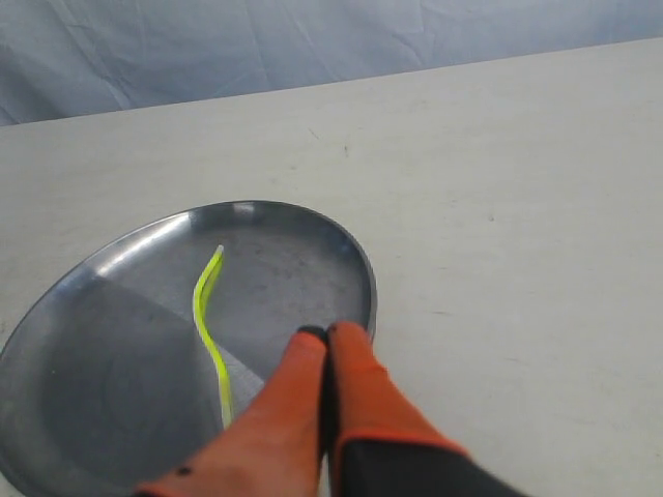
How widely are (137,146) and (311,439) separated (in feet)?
1.950

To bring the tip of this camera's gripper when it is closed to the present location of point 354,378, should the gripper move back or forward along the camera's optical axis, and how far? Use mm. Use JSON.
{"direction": "back", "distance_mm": 30}

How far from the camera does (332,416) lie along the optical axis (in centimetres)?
9.9

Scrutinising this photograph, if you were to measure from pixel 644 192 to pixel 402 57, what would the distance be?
419mm

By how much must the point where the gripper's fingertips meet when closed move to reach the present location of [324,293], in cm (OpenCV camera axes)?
(-0.3, 1.7, 23.7)

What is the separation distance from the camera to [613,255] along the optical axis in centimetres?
34.1

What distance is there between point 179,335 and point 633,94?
465 mm

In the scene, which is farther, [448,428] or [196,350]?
[196,350]

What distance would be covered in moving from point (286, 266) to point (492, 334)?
15.6 cm

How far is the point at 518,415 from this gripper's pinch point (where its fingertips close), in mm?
192

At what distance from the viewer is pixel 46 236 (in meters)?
0.489

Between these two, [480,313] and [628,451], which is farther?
[480,313]

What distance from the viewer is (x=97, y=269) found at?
40.9 cm

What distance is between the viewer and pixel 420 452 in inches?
2.69

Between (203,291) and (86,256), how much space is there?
0.141 metres

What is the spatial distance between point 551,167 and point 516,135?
0.061 meters

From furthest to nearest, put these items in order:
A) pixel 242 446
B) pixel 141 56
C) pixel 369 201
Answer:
pixel 141 56 → pixel 369 201 → pixel 242 446

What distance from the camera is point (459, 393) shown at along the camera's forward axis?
0.285 meters

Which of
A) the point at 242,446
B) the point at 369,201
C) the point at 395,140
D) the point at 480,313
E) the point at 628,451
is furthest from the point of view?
the point at 395,140

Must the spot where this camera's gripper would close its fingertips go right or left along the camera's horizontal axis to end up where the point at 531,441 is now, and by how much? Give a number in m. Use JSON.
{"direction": "right", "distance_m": 0.102}

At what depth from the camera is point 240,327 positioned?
1.149 feet

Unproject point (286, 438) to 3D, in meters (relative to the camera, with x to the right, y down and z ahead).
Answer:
(-0.006, 0.030, 0.072)

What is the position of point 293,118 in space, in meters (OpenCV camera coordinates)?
(-0.042, -0.124, 0.595)

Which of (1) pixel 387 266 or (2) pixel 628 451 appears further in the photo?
(1) pixel 387 266

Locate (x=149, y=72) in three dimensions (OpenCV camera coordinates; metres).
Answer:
(-0.278, -0.234, 0.793)

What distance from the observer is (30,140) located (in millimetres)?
681

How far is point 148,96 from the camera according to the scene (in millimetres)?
821
